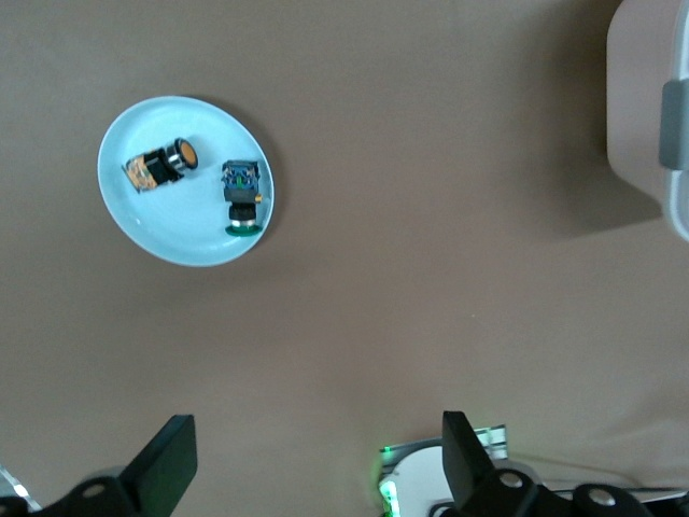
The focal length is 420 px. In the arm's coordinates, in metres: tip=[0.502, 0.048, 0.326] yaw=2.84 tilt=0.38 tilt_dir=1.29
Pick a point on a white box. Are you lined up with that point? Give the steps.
White box: at (645, 108)
Spot straight below the gripper: (333, 182)
Gap right in the image ≈ 0.257 m
Gap up in the image ≈ 0.084 m
Image right, in the arm's axes = (cos(yaw), sin(yaw)) = (cos(2.84), sin(2.84)) = (-0.955, 0.297)
Image up, in the arm's axes = (-sin(yaw), cos(yaw)) = (-0.297, -0.955)
Move = gap right · image right + gap up · image up = 0.257 · (-0.955, 0.297) + 0.084 · (-0.297, -0.955) = (-0.270, -0.004) m
Goal = tip + move = (0.502, 0.048) + (-0.270, -0.004) = (0.232, 0.044) m
Distance to move = √((-0.270)² + (-0.004)²) = 0.270 m
Lined up (within 0.02 m)? 0.270 ≥ 0.02, so no
